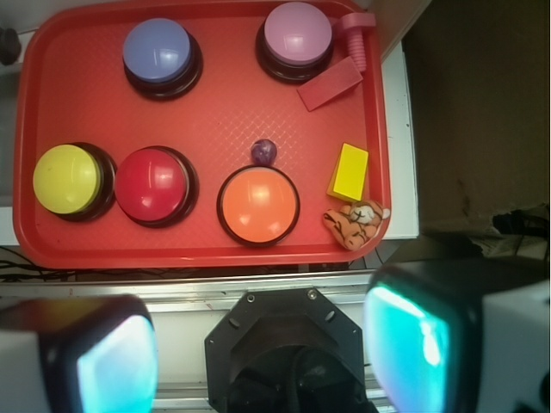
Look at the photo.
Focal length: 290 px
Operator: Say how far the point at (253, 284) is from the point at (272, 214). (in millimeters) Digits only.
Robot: 76
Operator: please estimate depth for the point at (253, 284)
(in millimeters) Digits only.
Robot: 289
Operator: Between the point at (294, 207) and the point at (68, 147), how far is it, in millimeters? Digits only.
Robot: 231
